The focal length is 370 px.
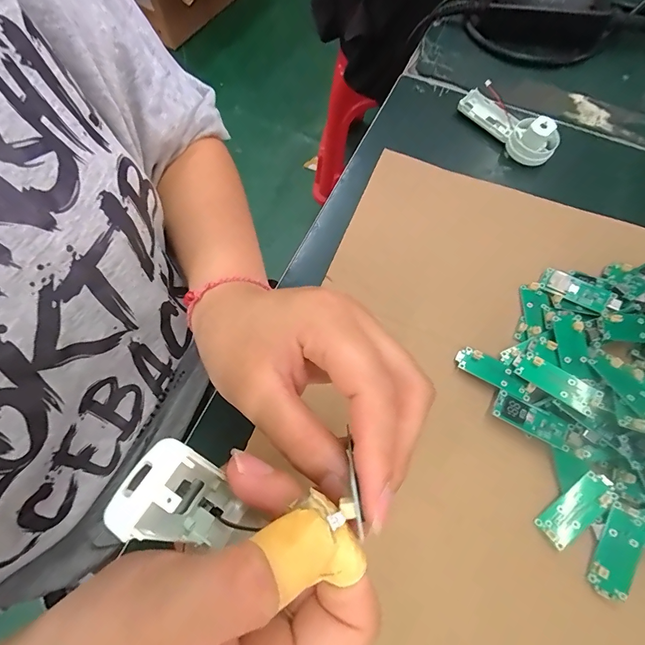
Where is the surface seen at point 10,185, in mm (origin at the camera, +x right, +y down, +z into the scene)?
(-121, -53, 144)

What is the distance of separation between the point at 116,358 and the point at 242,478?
12.4 centimetres

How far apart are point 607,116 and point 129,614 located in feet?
1.531

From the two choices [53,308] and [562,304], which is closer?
[53,308]

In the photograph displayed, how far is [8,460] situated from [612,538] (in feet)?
1.038

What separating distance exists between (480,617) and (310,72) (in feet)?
5.581

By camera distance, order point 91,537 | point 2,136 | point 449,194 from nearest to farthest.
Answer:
point 2,136 → point 91,537 → point 449,194

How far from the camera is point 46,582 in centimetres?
26.9

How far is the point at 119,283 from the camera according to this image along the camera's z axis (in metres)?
0.188

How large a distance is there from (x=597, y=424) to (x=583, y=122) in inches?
10.83

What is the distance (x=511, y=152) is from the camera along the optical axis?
0.324m

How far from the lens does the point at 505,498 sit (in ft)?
0.763

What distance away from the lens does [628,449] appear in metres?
0.219

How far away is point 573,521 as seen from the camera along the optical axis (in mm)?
222

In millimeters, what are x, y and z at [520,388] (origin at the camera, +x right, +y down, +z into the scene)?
(130, 43, 246)

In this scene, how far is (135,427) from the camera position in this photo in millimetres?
234

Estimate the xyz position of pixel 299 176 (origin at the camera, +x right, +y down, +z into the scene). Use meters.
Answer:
(-0.076, -0.481, 1.217)

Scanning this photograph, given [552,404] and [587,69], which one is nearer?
[552,404]

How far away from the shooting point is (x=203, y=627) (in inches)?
3.70

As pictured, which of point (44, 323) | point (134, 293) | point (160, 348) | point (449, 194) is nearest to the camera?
point (44, 323)

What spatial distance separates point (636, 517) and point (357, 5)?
79.0 cm

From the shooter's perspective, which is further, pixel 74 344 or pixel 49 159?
pixel 74 344

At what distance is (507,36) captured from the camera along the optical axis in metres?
0.375
